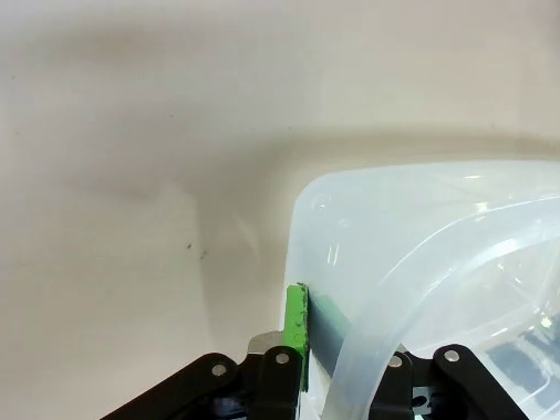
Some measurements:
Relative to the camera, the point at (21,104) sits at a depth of 12.4 cm.
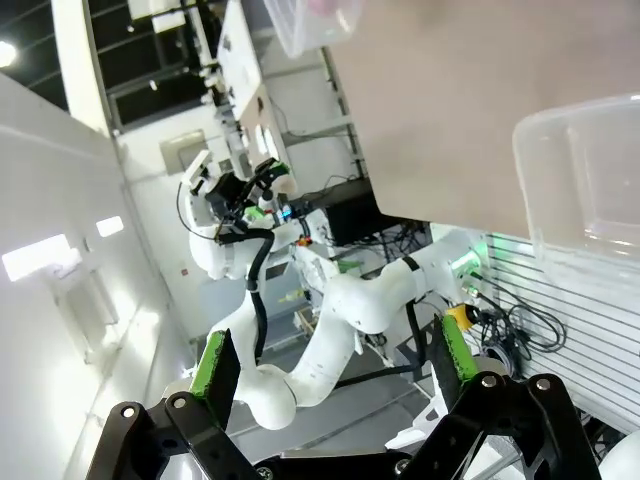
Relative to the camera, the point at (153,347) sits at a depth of 366.4 cm.
